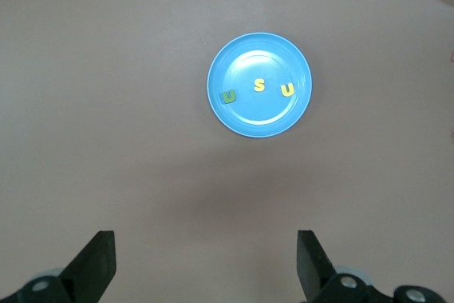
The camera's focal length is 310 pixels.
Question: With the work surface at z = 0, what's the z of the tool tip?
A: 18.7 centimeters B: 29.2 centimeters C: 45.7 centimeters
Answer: C

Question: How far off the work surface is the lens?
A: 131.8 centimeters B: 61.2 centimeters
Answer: B

